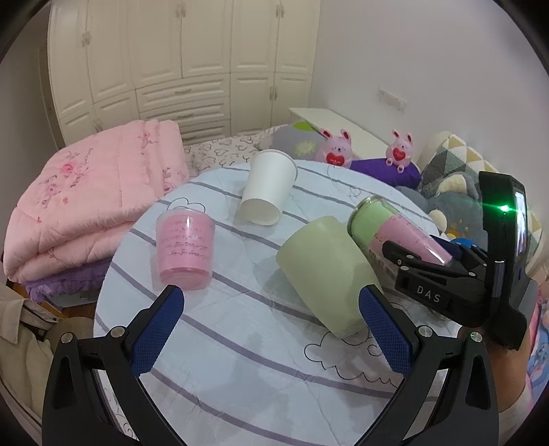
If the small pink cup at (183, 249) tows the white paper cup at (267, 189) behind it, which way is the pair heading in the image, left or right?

Left

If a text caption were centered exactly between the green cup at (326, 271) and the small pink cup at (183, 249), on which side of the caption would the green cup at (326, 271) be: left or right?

Right

